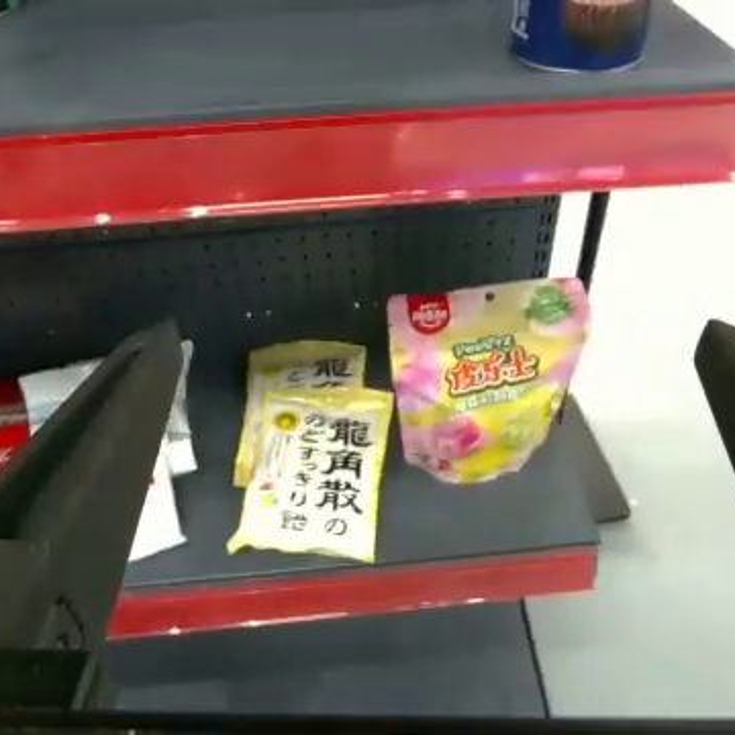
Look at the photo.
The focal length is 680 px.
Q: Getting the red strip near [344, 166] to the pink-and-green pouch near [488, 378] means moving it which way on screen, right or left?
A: Right
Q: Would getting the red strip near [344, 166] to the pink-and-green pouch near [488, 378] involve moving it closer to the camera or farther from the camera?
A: Farther
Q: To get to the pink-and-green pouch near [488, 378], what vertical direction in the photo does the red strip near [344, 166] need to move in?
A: Down
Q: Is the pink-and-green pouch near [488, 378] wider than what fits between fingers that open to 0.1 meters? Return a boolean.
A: True
